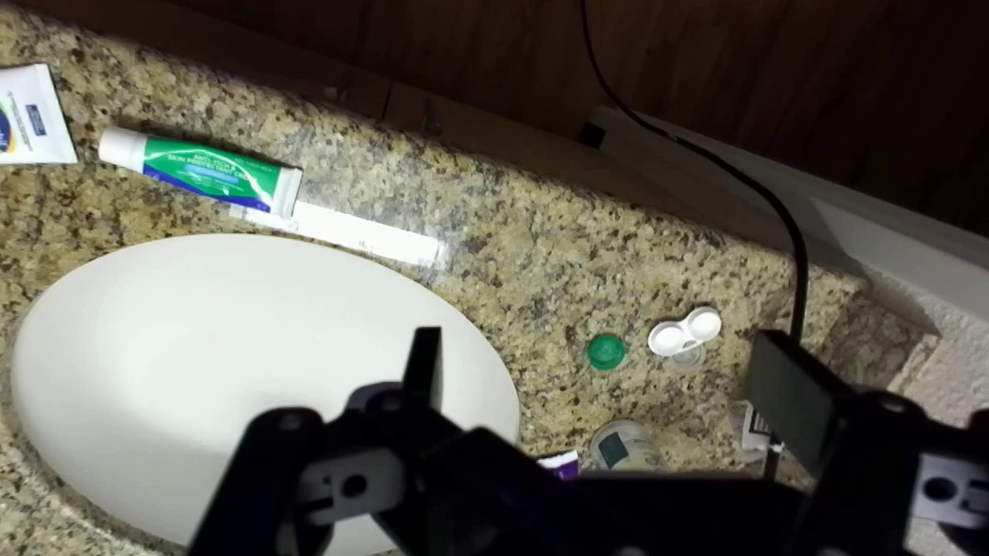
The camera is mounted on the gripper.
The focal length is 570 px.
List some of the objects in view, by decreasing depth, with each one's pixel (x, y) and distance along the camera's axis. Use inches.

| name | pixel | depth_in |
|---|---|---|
| clear bottle | [620, 445] | 19.2 |
| green round cap | [605, 352] | 18.7 |
| white contact lens case | [703, 324] | 18.4 |
| white oval sink | [139, 373] | 17.6 |
| green ointment tube | [202, 170] | 14.2 |
| white plastic tube | [33, 128] | 14.0 |

